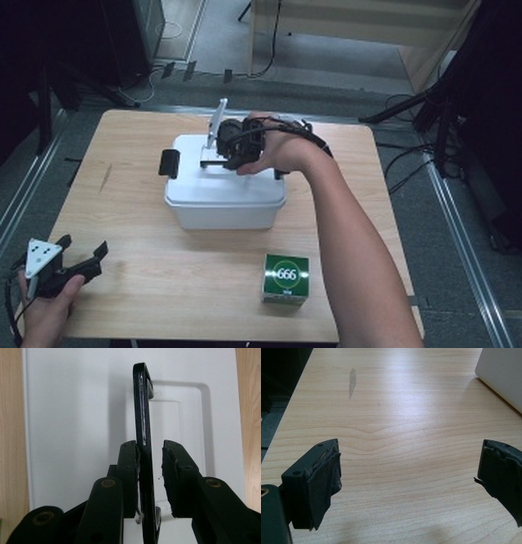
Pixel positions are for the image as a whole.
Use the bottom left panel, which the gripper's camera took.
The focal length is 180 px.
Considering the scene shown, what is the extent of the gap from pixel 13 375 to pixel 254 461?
1.432 ft

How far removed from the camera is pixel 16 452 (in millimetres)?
244

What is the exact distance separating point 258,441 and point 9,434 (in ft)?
1.41

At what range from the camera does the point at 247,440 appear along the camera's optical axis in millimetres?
338

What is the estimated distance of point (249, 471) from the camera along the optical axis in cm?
33.7

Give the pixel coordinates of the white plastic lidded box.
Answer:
[82,409]

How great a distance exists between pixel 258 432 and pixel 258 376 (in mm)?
112

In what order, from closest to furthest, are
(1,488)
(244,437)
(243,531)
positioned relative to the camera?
(243,531)
(1,488)
(244,437)

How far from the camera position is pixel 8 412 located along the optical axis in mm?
243

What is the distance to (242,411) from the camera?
0.34m

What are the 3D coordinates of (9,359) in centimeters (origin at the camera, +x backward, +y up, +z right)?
(-24.5, 11.9, -16.5)

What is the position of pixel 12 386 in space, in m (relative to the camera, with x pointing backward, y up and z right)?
(-0.245, 0.081, -0.161)

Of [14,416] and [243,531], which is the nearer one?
[243,531]

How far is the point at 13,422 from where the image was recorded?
244mm

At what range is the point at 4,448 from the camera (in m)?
0.24

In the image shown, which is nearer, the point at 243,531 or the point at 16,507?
the point at 243,531

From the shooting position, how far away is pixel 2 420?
0.792 feet

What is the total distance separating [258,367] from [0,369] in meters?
0.44
